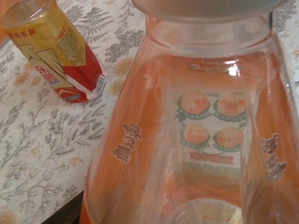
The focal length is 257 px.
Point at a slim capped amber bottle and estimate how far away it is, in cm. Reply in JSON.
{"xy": [49, 41], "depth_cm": 28.3}
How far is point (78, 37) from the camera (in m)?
0.320
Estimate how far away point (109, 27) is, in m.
0.474
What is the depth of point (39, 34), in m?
0.274
